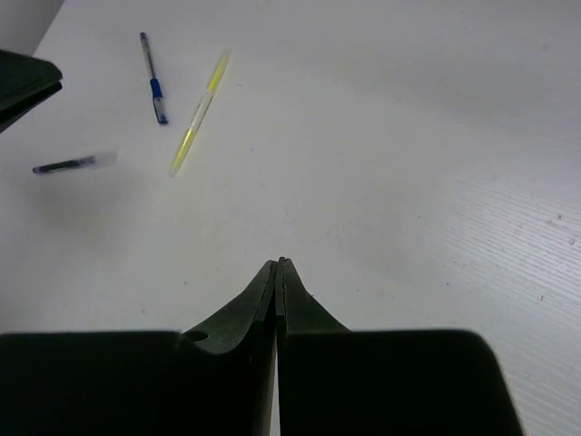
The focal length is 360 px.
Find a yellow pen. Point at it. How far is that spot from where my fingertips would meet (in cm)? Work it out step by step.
Where the fingertips would meet: pixel (279, 267), depth ≈ 14.9 cm
Yellow pen: pixel (221, 67), depth ≈ 40.1 cm
Forward = object depth − fingertip depth = 40.1 − 14.9 = 25.2 cm
Right of the fingertips ≈ -7.5 cm
Down from the fingertips ≈ -19.1 cm
Distance = √(forward² + right² + down²) = √(25.2² + (-7.5)² + (-19.1)²) = 32.5 cm
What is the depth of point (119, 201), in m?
0.41
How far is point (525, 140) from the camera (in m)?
0.27
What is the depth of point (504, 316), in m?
0.25
